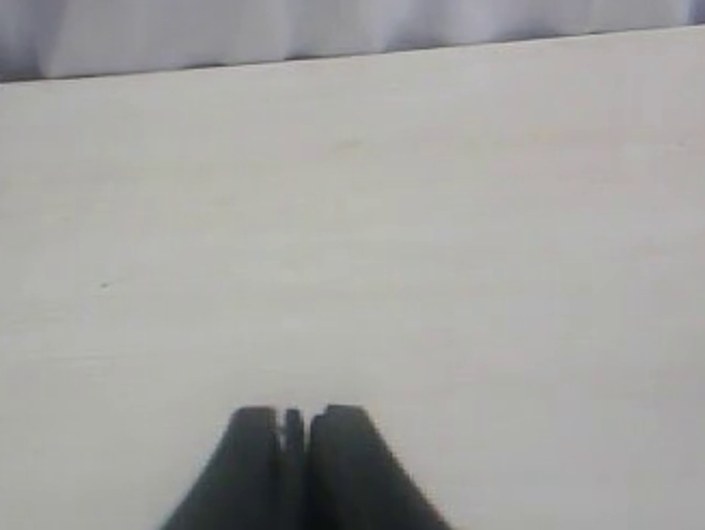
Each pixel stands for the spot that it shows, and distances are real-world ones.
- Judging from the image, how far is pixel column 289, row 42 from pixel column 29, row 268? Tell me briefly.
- Around 210 millimeters, point to point.
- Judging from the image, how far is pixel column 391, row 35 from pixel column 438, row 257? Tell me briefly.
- Around 198 millimeters, point to point.
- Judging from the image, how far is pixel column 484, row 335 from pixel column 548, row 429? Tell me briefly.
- Around 53 millimeters, point to point.
